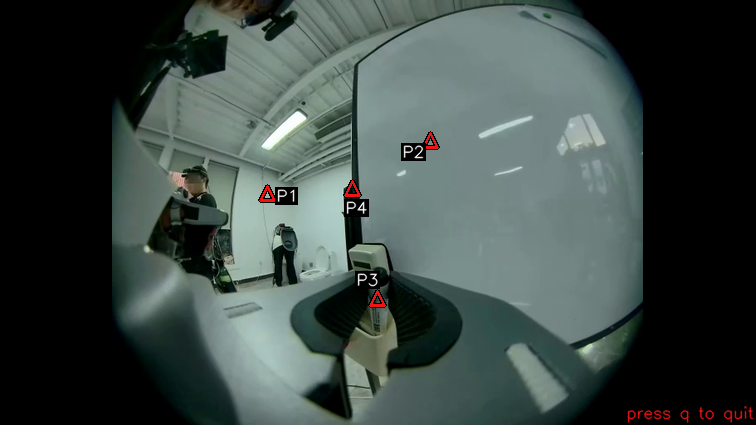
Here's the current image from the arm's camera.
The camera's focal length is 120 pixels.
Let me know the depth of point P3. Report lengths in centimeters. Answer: 9.6 centimetres
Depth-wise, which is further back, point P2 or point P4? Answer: point P4
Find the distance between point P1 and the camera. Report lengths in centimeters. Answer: 256.3 centimetres
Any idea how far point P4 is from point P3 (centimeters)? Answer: 21.8 centimetres
